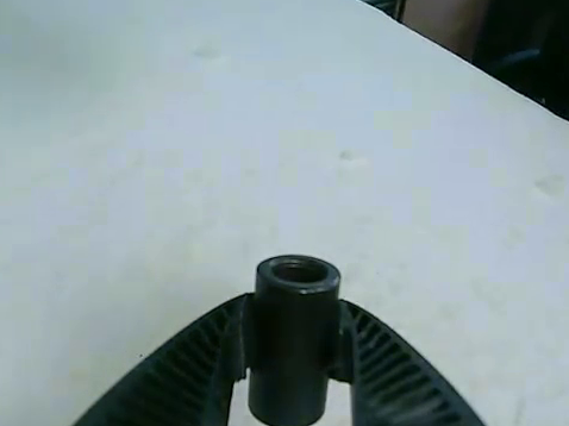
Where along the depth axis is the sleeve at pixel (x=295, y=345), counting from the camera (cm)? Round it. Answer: 12 centimetres
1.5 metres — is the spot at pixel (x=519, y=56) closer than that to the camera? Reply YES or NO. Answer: YES
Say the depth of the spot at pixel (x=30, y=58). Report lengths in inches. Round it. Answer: 14 inches
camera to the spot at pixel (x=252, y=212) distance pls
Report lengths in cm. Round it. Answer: 30 centimetres
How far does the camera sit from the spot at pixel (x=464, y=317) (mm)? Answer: 267 millimetres
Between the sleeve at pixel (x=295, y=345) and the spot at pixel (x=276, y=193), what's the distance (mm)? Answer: 190 millimetres
